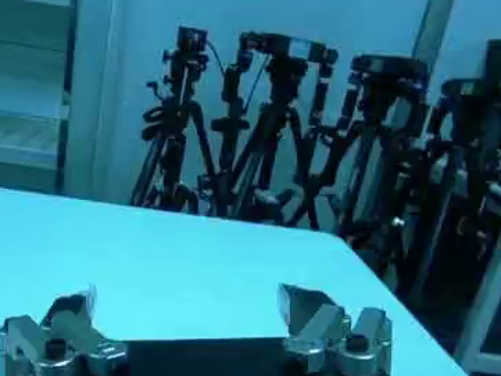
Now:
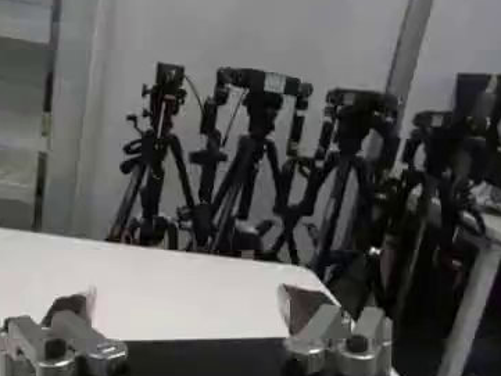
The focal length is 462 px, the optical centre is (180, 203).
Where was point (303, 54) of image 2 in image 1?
[327, 19]
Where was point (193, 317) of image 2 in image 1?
[224, 280]
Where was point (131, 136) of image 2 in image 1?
[151, 103]
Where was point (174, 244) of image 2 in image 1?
[195, 211]
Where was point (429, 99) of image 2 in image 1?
[458, 66]
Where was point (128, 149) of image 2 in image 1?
[148, 116]
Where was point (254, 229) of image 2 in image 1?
[275, 199]
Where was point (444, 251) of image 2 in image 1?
[469, 222]
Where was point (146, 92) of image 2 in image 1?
[167, 57]
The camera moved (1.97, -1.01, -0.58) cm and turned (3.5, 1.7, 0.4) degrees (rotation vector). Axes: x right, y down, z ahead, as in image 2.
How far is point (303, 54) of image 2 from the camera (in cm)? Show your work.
Match in image 1: (327, 19)
Lens distortion: small
With the camera's turn undone = (327, 19) rotated by (-3.5, -1.7, -0.4) degrees = (308, 51)
Disparity in x = 308 − 303 = 5 px, too small to triangulate
Estimated depth ≈ 163.1 cm
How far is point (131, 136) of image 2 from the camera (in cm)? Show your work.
Match in image 1: (151, 103)
Lens distortion: small
With the camera's turn undone = (151, 103) rotated by (-3.5, -1.7, -0.4) degrees = (137, 132)
Disparity in x = 137 − 131 = 6 px, too small to triangulate
Estimated depth ≈ 162.7 cm
